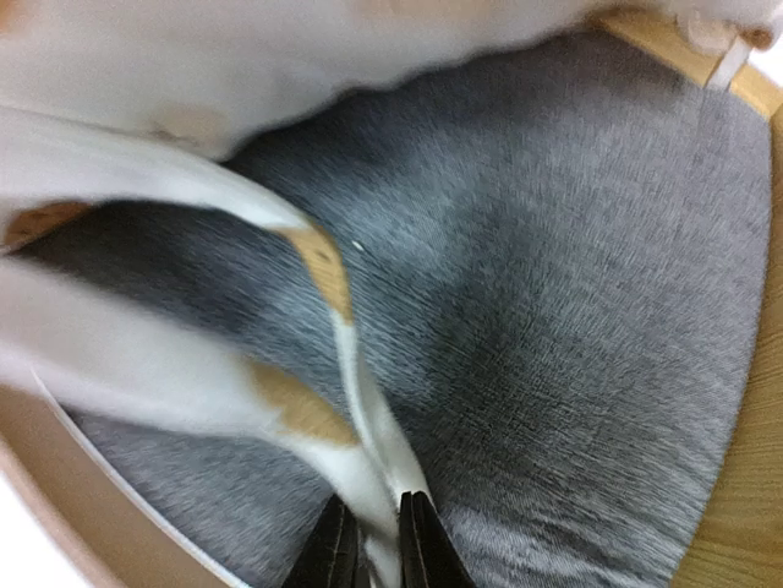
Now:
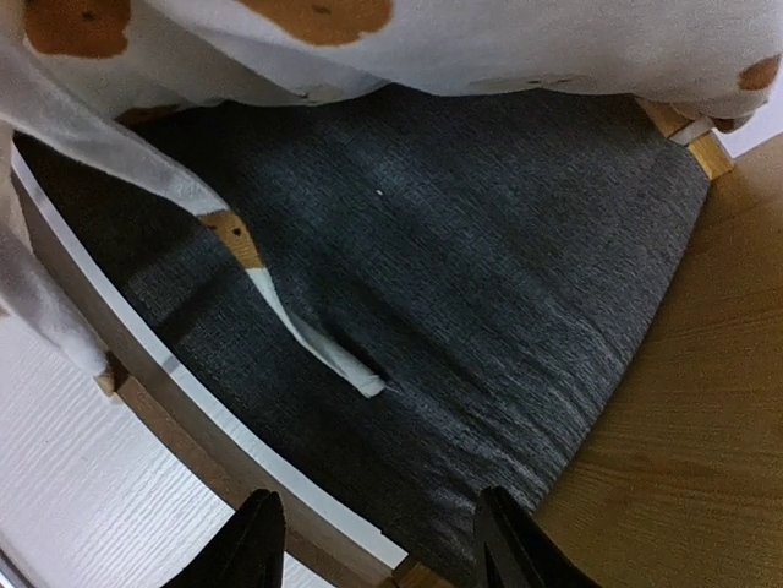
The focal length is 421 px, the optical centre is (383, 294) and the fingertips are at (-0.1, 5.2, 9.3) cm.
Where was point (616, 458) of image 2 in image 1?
[749, 531]
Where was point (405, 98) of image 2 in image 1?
[366, 113]
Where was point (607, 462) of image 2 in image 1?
[738, 538]
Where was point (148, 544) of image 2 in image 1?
out of view
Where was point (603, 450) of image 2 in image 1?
[731, 519]
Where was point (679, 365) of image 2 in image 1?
out of view
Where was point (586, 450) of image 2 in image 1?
[708, 522]
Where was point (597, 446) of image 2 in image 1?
[722, 515]
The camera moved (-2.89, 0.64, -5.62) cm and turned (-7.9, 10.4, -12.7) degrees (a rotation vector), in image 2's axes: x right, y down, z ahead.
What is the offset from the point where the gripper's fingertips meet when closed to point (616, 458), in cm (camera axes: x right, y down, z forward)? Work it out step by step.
Match in image 1: (749, 531)
Lens distortion: too large to triangulate
Depth ≈ 17.0 cm
Right of the camera ≈ 11.2 cm
Down from the camera ≈ 7.8 cm
Offset = (right, down, depth) - fingertips = (11.2, 7.8, 17.0) - (-0.1, 5.2, 9.3) = (11.3, 2.6, 7.7) cm
Between the fingers? no
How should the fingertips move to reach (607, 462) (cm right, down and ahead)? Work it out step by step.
Match in image 1: (738, 538)
Lens distortion: too large to triangulate
Depth ≈ 17.3 cm
Right of the camera ≈ 10.9 cm
Down from the camera ≈ 8.1 cm
Offset = (right, down, depth) - fingertips = (10.9, 8.1, 17.3) - (-0.1, 5.2, 9.3) = (11.0, 2.9, 8.0) cm
Between the fingers? no
